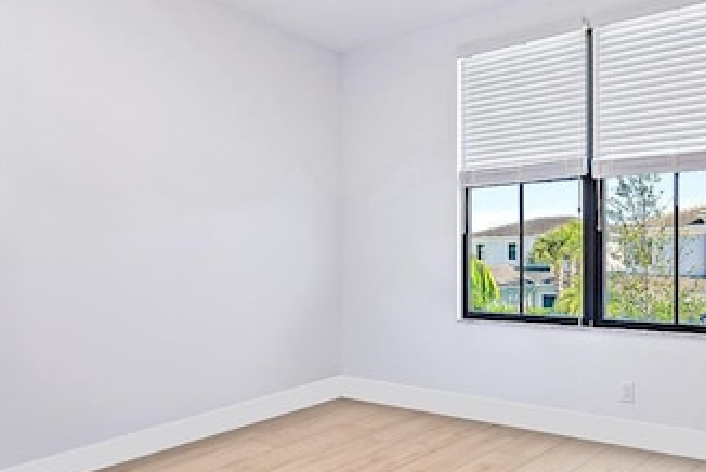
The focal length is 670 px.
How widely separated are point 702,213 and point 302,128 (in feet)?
8.96

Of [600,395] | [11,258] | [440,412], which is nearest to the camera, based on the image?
[11,258]

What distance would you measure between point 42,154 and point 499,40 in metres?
2.87

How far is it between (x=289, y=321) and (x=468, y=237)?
1.41m

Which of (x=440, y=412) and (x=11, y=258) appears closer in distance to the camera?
(x=11, y=258)

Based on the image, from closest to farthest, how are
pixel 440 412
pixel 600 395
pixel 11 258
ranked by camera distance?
pixel 11 258 < pixel 600 395 < pixel 440 412

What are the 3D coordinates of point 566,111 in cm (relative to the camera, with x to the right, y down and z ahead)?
(133, -77, 422)

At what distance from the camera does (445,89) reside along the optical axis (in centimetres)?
479

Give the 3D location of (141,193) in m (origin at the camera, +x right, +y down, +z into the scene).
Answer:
(-1.20, -0.23, 3.90)

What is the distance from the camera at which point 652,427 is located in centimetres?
377

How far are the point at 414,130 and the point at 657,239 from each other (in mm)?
1851

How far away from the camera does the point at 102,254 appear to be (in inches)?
145

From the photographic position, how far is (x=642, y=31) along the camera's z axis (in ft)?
12.9

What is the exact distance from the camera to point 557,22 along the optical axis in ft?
13.9

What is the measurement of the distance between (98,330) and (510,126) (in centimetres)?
282

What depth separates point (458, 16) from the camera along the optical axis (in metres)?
4.67

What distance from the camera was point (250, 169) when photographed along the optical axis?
4.58 meters

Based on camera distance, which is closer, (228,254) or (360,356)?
(228,254)

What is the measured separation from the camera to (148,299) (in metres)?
3.90

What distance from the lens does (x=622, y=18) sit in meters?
3.95

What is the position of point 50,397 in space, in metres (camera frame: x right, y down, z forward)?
(-1.52, 0.82, 3.41)

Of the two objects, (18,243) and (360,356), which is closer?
(18,243)

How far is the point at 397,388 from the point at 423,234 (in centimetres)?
116
